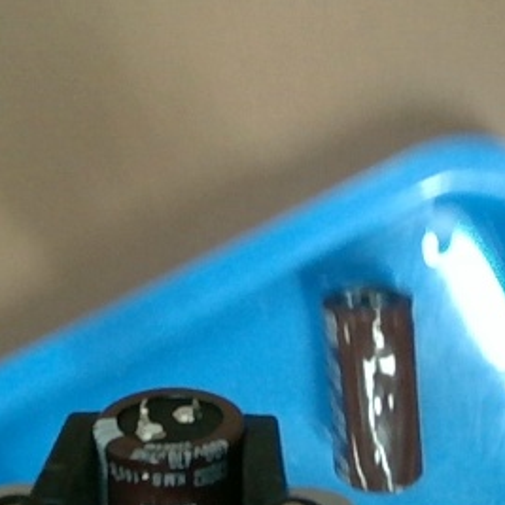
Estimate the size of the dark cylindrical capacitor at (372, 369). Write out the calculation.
True size ≈ 6.3 cm
Edges: (366, 286), (381, 490)
Size in the image = √((381 - 366)² + (490 - 286)²) = 205 px
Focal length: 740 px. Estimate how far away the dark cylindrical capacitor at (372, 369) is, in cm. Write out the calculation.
Distance from the camera = focal length · true size / size in the image = 740 · 6.3 / 205 = 22.7 cm
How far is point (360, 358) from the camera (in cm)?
22.1
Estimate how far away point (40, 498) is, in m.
0.13
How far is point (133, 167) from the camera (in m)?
0.25
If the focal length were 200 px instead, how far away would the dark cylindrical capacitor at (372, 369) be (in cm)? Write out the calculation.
Distance from the camera = focal length · true size / size in the image = 200 · 6.3 / 205 = 6.1 cm
